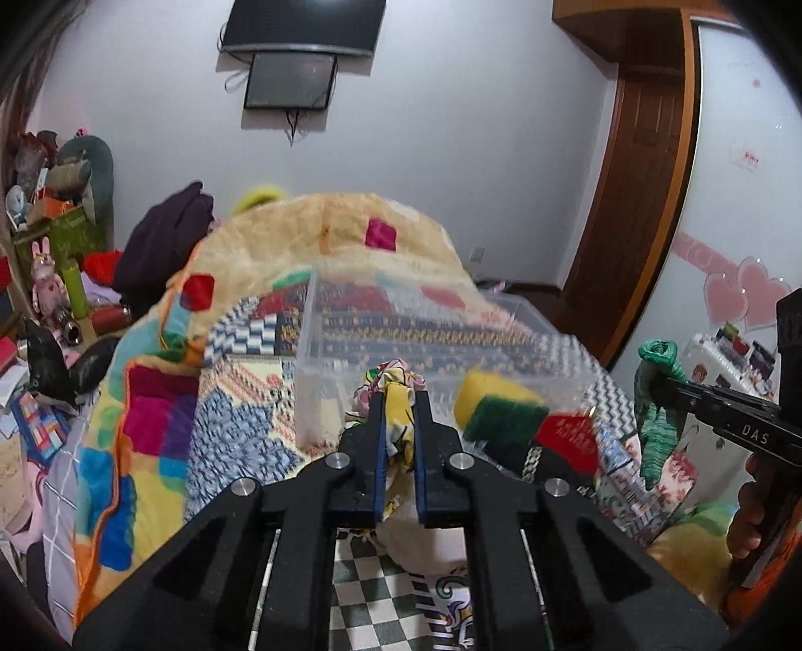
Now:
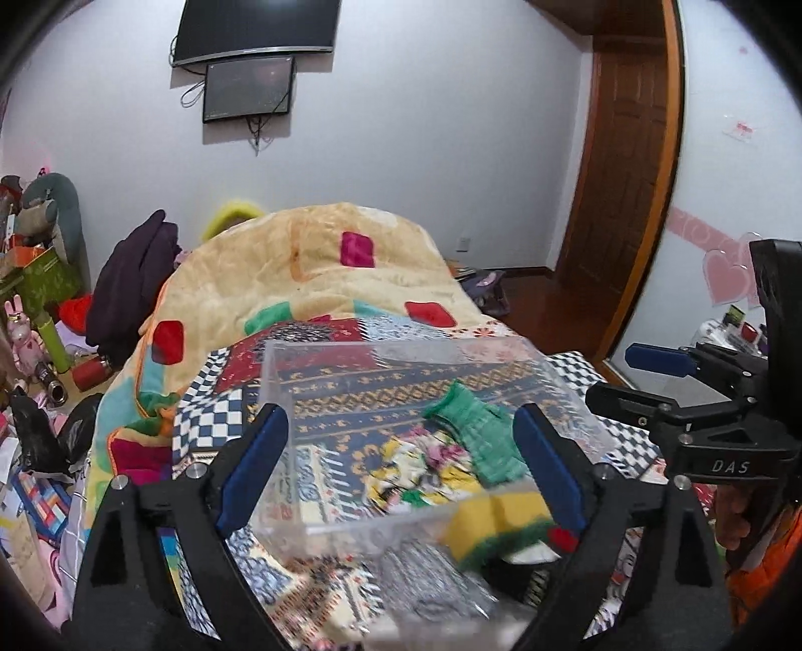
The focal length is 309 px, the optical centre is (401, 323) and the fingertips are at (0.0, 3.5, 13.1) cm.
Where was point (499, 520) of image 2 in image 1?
[501, 388]
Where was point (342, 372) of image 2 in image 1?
[366, 311]
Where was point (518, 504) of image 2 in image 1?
[515, 387]
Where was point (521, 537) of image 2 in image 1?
[516, 410]
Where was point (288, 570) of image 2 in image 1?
[302, 452]
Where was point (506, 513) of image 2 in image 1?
[505, 388]
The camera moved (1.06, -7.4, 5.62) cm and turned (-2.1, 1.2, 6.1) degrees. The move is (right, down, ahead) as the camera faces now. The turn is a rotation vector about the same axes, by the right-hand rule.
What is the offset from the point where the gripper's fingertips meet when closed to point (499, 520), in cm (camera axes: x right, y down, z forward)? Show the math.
Match in image 1: (501, 388)
Lens distortion: too large to triangulate
Depth ≈ 12.6 cm
Right of the camera ≈ 4.9 cm
Down from the camera ≈ 9.9 cm
From the fingertips = (right, down, depth) - fingertips = (4.9, 9.9, 12.6) - (0.0, 3.5, 13.1) = (4.9, 6.4, -0.5) cm
Between the fingers? no
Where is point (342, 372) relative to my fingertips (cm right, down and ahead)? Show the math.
Match in image 1: (366, 311)
Lens distortion: small
Without the rotation = (366, 311) rotated by (2.1, -1.2, -6.1) degrees = (358, 304)
Disparity in y = 304 - 372 = -68 px
Pixels from centre = 304 - 323 = -19 px
Depth = (focal length * move down - pixels from centre * move ahead) / disparity = (309 * (-7.4) - (-19) * 5.62) / (-68) = (-2286.6 - (-106.78)) / (-68) = -2179.82 / (-68) = 32.1 cm
Right of the camera ≈ -6.3 cm
Down from the camera ≈ 5.2 cm
From the fingertips = (right, down, depth) - fingertips = (-6.3, 5.2, 32.1) - (0.0, 3.5, 13.1) = (-6.3, 1.7, 19.0) cm
Between the fingers? no
